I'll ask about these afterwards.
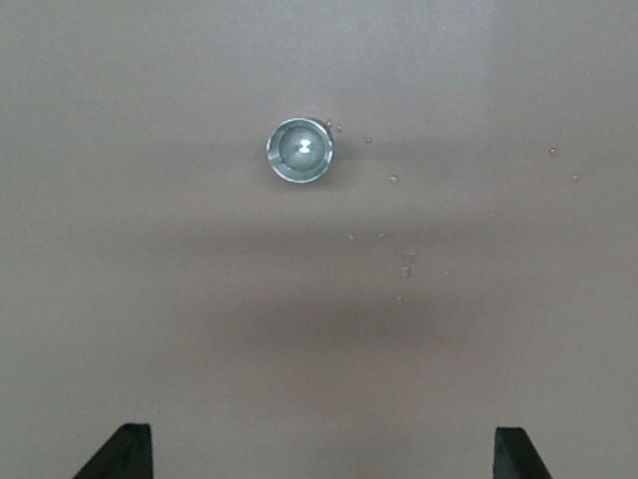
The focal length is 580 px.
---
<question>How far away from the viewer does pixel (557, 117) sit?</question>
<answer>524 mm</answer>
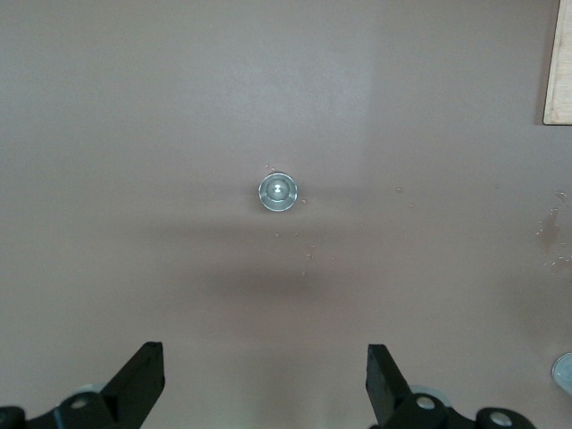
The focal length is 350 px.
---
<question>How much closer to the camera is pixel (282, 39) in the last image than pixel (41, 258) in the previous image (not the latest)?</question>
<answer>83 mm</answer>
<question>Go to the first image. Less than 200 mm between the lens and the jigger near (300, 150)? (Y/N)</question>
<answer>N</answer>
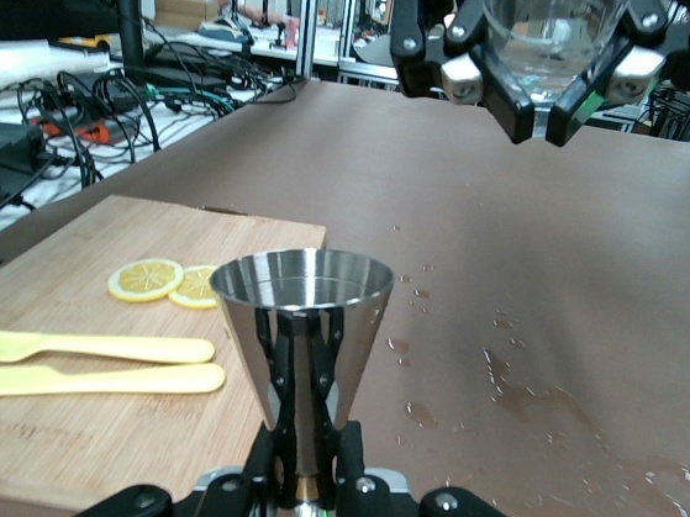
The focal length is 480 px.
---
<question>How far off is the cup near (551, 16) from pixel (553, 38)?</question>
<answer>9 mm</answer>
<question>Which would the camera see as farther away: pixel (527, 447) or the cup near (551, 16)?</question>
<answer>Pixel (527, 447)</answer>
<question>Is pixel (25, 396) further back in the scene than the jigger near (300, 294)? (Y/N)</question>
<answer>Y</answer>
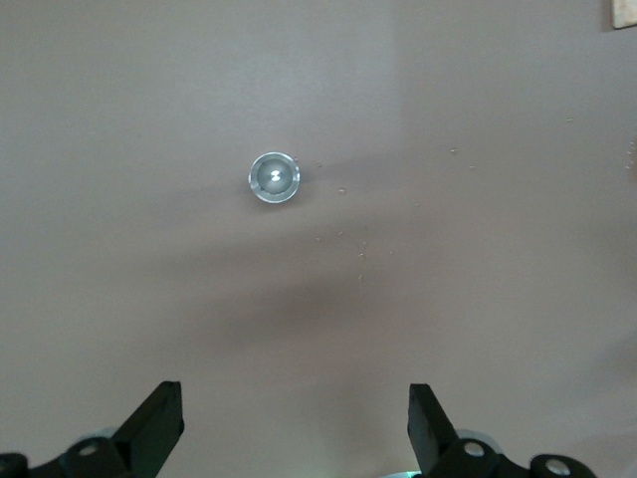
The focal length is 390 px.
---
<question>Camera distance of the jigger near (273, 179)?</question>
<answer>471 mm</answer>
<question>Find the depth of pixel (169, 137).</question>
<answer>454 mm</answer>
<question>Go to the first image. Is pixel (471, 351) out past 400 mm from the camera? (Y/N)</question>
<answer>Y</answer>
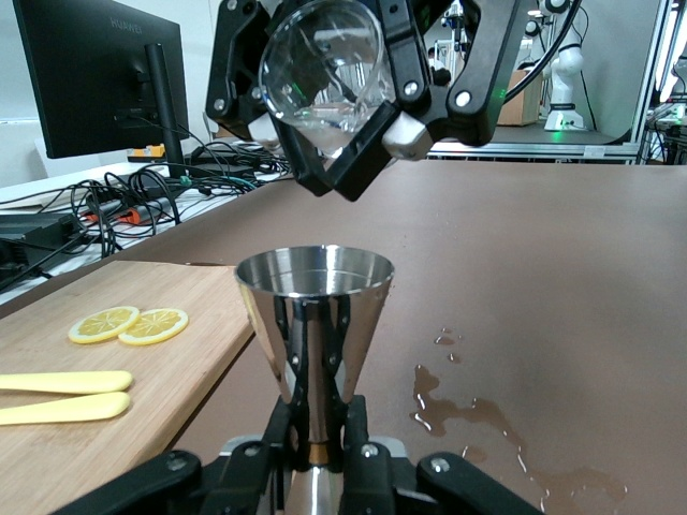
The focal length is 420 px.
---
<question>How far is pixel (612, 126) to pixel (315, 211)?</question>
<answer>1863 mm</answer>
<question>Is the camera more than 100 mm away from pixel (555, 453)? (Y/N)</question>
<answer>Y</answer>
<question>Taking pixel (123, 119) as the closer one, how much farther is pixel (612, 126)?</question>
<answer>1018 mm</answer>
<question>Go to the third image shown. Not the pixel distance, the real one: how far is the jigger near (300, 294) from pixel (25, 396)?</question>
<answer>222 mm</answer>
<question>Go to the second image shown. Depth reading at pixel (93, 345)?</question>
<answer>590 mm</answer>
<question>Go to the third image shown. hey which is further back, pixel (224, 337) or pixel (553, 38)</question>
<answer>Pixel (224, 337)</answer>
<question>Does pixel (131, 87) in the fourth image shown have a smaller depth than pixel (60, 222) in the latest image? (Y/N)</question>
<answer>Y</answer>
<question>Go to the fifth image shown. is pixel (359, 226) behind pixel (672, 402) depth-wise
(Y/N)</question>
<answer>Y</answer>
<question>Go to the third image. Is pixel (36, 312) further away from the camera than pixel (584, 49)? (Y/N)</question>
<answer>Y</answer>
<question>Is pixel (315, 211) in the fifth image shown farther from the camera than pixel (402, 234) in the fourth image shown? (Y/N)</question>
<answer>Y</answer>
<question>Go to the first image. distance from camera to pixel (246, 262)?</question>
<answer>575 mm</answer>
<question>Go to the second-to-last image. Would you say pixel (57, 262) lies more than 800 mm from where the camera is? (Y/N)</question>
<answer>N</answer>
